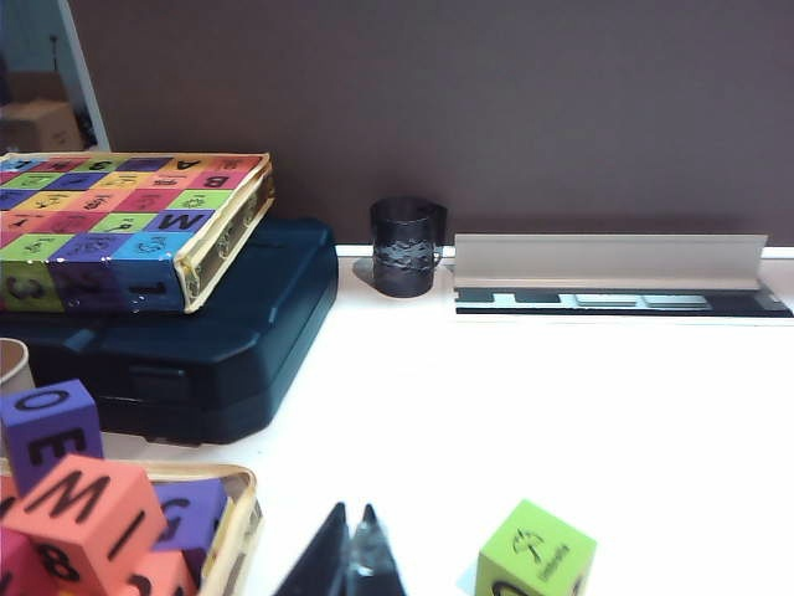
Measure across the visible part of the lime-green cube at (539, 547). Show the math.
True size ≈ 6.6 cm
Endpoints: (483, 547), (596, 547)
Size in the image = 596 − 483 = 113 px
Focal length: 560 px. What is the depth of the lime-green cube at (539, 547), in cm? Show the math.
Distance from the camera = focal length × true size ÷ size in the image = 560 × 6.6 ÷ 113 = 32.7 cm
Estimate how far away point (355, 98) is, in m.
0.63
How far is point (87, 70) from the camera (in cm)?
62.9
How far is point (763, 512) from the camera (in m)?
0.41
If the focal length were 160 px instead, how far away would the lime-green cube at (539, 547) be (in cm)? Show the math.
Distance from the camera = focal length × true size ÷ size in the image = 160 × 6.6 ÷ 113 = 9.3 cm
